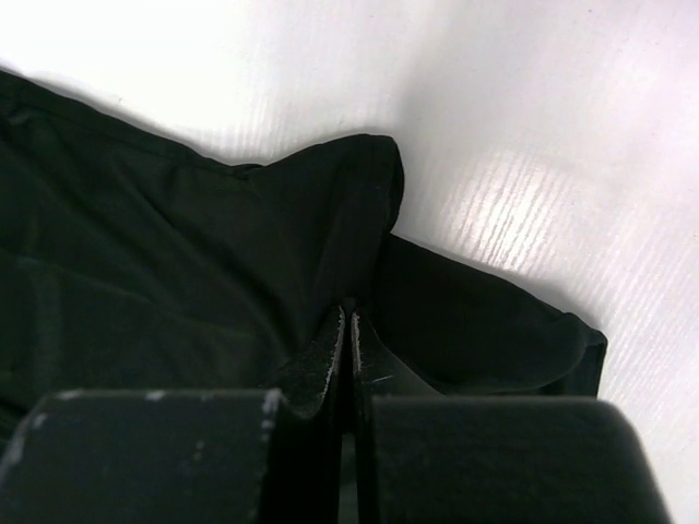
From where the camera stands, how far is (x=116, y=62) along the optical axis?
203mm

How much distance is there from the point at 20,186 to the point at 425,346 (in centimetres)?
22.8

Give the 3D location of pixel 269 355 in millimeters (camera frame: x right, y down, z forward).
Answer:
(-45, 51, 237)

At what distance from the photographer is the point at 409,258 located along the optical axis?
0.681ft

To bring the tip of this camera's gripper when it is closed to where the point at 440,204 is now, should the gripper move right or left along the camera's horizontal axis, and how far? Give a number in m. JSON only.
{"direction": "right", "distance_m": 0.042}

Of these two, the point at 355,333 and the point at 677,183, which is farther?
the point at 677,183

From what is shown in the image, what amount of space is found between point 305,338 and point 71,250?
0.14 m

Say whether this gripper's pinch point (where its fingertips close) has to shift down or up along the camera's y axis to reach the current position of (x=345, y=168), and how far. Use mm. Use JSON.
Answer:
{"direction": "up", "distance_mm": 59}

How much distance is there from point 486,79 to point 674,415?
19.1 cm

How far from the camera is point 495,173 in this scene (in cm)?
18.9

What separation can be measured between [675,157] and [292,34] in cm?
16.8

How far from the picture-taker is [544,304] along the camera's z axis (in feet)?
0.67

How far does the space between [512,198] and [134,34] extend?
0.616 feet

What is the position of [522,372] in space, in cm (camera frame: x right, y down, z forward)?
(8.3, 5.4, 20.8)

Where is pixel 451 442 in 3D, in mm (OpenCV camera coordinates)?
(8, 14, 34)

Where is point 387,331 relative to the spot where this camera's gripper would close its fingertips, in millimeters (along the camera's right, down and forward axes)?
(19, 18, 68)

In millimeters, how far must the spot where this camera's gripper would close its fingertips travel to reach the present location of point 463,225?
80

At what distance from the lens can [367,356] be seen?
101 mm

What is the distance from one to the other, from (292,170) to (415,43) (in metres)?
0.08

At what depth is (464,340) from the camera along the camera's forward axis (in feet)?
0.69

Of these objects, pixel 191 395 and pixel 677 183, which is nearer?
pixel 191 395

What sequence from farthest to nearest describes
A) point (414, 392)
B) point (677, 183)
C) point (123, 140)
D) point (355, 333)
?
point (123, 140) → point (677, 183) → point (355, 333) → point (414, 392)

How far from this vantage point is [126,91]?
0.680 feet

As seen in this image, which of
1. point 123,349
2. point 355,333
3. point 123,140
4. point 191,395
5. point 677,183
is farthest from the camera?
point 123,349

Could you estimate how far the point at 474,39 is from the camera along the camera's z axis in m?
0.17

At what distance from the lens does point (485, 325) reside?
0.21 meters

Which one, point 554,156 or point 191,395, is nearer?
point 191,395
